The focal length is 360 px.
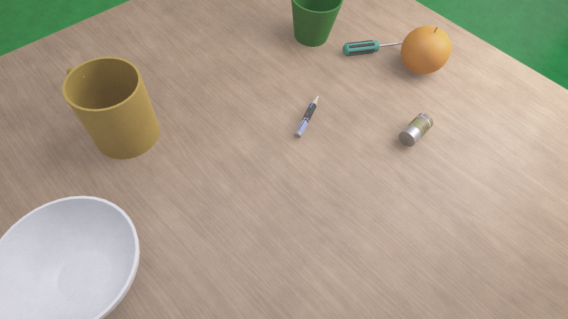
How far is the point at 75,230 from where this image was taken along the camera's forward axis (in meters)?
0.408

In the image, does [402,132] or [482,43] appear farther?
[482,43]

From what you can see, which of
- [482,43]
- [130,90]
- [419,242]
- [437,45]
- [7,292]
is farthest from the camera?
[482,43]

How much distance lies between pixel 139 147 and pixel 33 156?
0.139m

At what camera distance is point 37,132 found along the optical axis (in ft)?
1.616

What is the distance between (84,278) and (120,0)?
1.761 m

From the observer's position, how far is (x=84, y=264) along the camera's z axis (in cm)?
40.1

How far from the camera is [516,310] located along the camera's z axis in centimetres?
41.1

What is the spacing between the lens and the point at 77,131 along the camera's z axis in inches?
19.61

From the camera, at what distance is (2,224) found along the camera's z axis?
42.3 cm

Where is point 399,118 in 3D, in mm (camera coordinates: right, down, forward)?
(175, -62, 550)

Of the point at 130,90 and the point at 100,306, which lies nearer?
the point at 100,306

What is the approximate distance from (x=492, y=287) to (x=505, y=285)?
1.6 cm

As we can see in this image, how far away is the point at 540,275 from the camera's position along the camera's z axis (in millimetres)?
434

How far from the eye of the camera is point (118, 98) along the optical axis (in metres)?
0.497

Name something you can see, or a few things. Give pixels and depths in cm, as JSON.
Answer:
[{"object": "mug", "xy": [120, 121], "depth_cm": 42.0}, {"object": "screwdriver", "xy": [364, 47], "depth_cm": 60.4}, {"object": "cup", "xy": [312, 21], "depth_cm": 56.9}, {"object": "battery", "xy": [415, 130], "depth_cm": 50.7}]

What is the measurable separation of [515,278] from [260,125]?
14.74 inches

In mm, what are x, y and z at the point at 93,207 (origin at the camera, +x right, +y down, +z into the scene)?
(-208, 53, 398)
